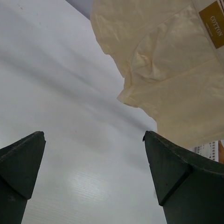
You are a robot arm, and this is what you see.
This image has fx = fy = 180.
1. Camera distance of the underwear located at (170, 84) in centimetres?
~32.5 centimetres
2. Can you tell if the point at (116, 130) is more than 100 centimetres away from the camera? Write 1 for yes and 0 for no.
0
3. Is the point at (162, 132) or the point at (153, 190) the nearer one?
the point at (162, 132)
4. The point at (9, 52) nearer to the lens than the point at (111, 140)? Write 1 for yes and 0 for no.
1
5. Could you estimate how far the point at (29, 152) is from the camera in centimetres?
~11.6 centimetres
